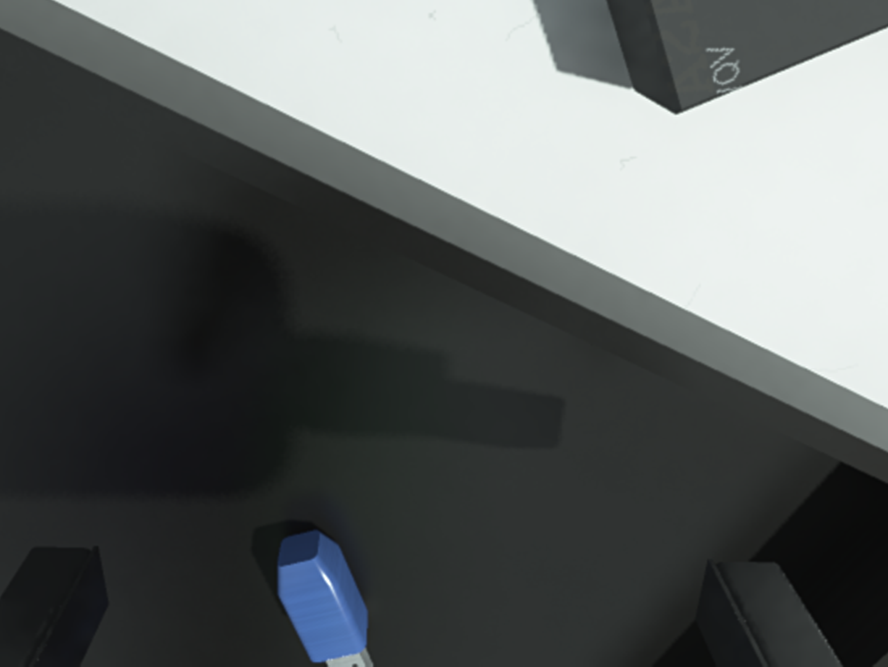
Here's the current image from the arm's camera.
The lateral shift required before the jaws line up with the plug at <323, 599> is 16 millimetres left.
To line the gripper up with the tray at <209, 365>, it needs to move 38 millimetres left.
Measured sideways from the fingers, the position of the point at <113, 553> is 65 millimetres left.
